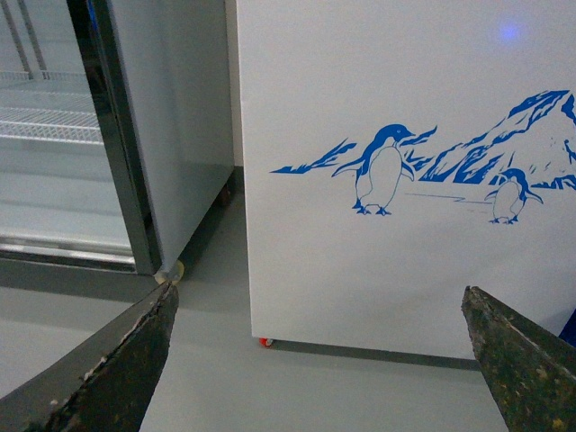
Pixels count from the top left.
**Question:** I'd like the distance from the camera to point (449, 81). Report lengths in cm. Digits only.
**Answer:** 38

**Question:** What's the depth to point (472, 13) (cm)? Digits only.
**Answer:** 35

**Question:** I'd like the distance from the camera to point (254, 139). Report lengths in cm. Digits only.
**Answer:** 45

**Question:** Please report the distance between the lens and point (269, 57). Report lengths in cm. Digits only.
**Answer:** 39

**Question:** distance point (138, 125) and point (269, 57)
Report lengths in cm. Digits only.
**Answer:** 28

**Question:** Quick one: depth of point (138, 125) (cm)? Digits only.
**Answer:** 56

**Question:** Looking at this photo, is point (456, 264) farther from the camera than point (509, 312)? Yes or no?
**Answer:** yes

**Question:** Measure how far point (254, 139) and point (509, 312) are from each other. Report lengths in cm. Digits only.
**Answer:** 39

